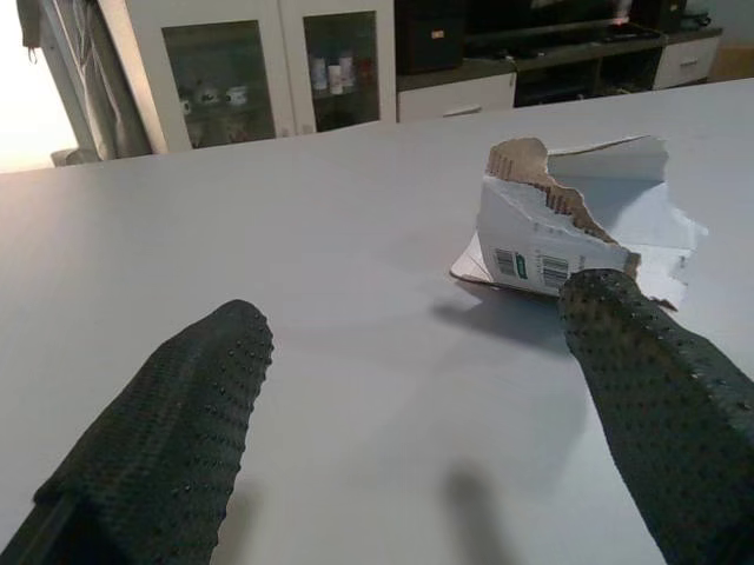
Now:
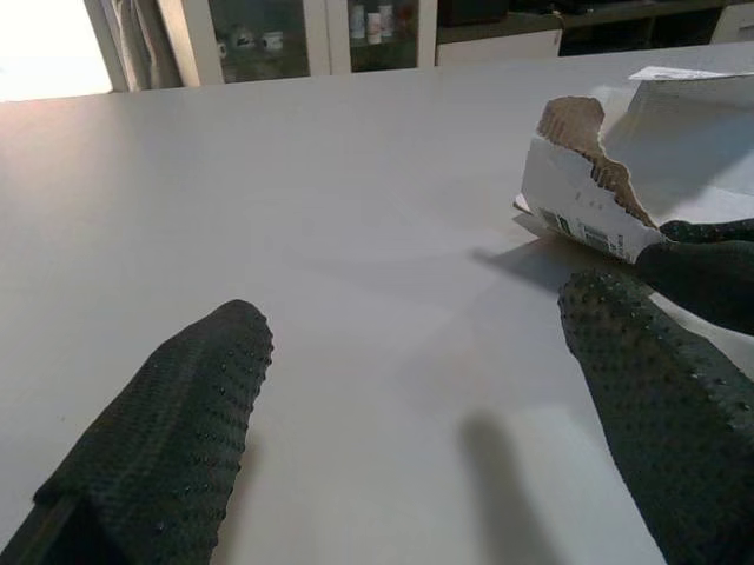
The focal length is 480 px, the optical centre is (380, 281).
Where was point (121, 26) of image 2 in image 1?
[86, 87]
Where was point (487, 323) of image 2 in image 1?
[449, 383]
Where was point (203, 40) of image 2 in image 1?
[166, 99]
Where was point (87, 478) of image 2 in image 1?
on the gripper
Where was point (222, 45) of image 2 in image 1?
[186, 102]
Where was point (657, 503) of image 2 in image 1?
on the gripper
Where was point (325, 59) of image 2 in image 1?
[290, 111]
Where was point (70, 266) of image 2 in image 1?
[24, 349]
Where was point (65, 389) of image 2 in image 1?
[12, 489]
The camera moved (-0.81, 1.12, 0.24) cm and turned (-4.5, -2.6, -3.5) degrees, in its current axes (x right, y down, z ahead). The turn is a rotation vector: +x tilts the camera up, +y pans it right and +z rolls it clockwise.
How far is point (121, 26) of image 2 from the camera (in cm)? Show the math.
In image 1: (86, 87)
Lens distortion: small
Corrected for the turn = (86, 87) rotated by (4.5, 2.6, 3.5) degrees = (119, 30)
Parallax in y = 30 − 26 = 4 px, too small to triangulate
Estimated depth ≈ 111.3 cm
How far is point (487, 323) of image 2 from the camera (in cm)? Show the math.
In image 1: (449, 383)
Lens distortion: small
Corrected for the turn = (449, 383) rotated by (4.5, 2.6, 3.5) degrees = (465, 349)
Parallax in y = 349 − 323 = 26 px
Pixels from centre = 349 − 281 = 68 px
Depth = (focal length × move down − pixels from centre × move ahead) / parallax = (480 × 1.12 − 68 × 0.24) / 26 = (537.6 − 16.32) / 26 = 521.28 / 26 = 20.0 cm
